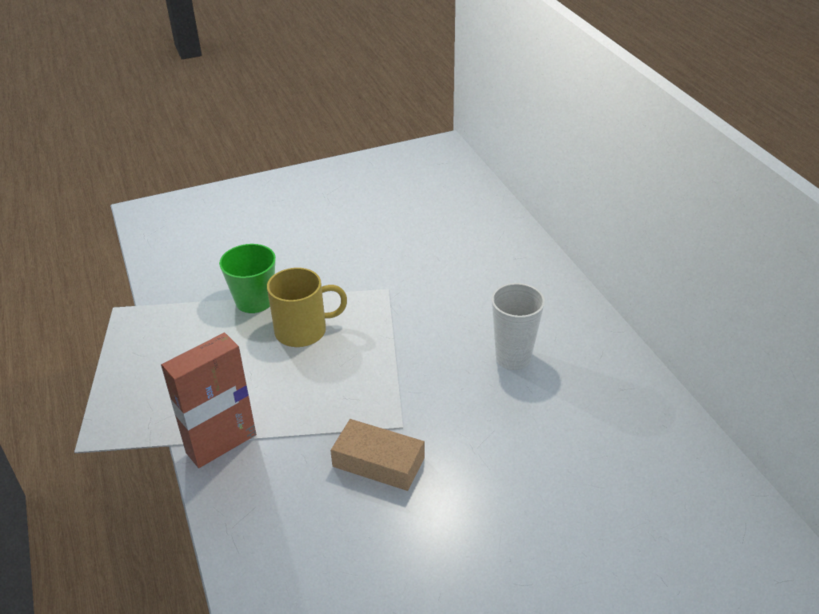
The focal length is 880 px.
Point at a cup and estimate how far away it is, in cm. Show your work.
Position in the image: (247, 265)
Edge pixels: (247, 244), (247, 312)
Size in pixels = 312 − 244 = 68 px
Real size ≈ 11.0 cm
Distance from the camera = focal length × real size / size in pixels = 880 × 11.0 / 68 = 142.4 cm
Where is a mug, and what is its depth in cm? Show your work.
Position in the image: (302, 313)
Edge pixels: (303, 268), (315, 342)
Size in pixels = √((315 − 303)² + (342 − 268)²) = 75 px
Real size ≈ 11.5 cm
Distance from the camera = focal length × real size / size in pixels = 880 × 11.5 / 75 = 134.9 cm
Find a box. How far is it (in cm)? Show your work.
Position in the image: (209, 399)
Edge pixels: (173, 411), (247, 390)
Size in pixels = √((247 − 173)² + (411 − 390)²) = 77 px
Real size ≈ 9.6 cm
Distance from the camera = focal length × real size / size in pixels = 880 × 9.6 / 77 = 109.7 cm
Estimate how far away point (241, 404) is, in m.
1.15
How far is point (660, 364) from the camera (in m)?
1.29
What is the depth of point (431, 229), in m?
1.56
